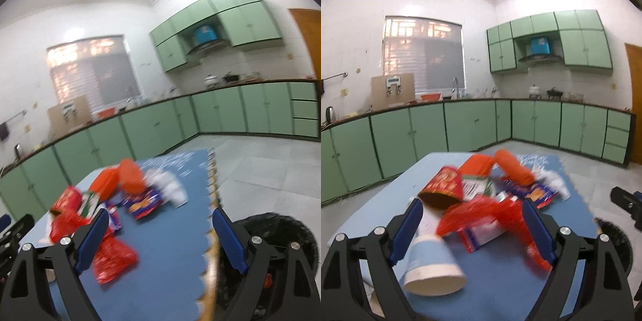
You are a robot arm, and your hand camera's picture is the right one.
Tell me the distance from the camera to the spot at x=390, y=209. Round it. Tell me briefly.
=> Measured from the camera, the spot at x=390, y=209 is 31cm away.
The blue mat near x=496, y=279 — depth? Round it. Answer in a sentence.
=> The range from the camera to the blue mat near x=496, y=279 is 16cm.
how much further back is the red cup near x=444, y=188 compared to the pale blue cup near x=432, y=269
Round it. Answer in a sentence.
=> The depth of the red cup near x=444, y=188 exceeds that of the pale blue cup near x=432, y=269 by 13cm.
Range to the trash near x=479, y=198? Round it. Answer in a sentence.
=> The estimated depth of the trash near x=479, y=198 from the camera is 22cm.
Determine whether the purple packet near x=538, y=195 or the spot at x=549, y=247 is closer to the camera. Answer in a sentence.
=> Between the purple packet near x=538, y=195 and the spot at x=549, y=247, the one that comes first in depth is the spot at x=549, y=247.
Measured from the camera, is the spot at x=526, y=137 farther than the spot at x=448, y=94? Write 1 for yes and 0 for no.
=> 1
